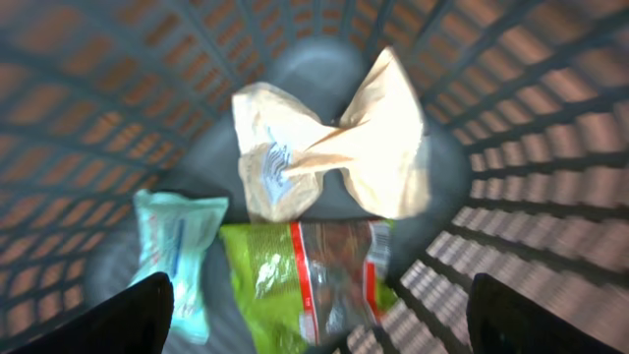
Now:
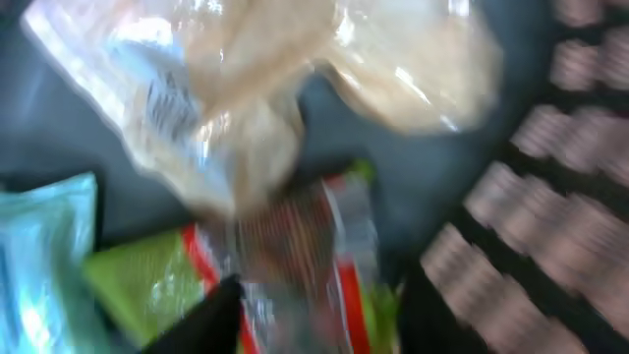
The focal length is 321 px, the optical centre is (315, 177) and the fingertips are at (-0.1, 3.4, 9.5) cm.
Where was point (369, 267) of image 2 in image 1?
[382, 268]
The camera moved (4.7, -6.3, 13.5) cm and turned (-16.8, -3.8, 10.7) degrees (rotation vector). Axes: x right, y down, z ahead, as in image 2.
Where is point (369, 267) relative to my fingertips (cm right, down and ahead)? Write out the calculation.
Same point in image 1: (382, 268)
Lens distortion: small
Corrected for the turn = (382, 268) rotated by (16.8, 3.8, -10.7) degrees = (409, 157)
Shift in y = 157 - 267 = -110 px
Pixels from centre = 157 - 177 = -20 px
Depth = (focal length * move down - pixels from centre * move ahead) / shift = (321 * (-6.3) - (-20) * 13.5) / (-110) = (-2022.3 - (-270)) / (-110) = -1752.3 / (-110) = 15.9 cm
Right of the camera = (x - centre x) * depth / focal length = (369 - 315) * 15.9 / 321 = 2.7 cm
Down from the camera = (y - centre y) * depth / focal length = (267 - 177) * 15.9 / 321 = 4.5 cm
From the fingertips = (right, down, depth) - fingertips = (2.7, 4.5, 15.9) - (-0.1, 3.4, 9.5) = (2.8, 1.1, 6.4) cm
Between the fingers? no
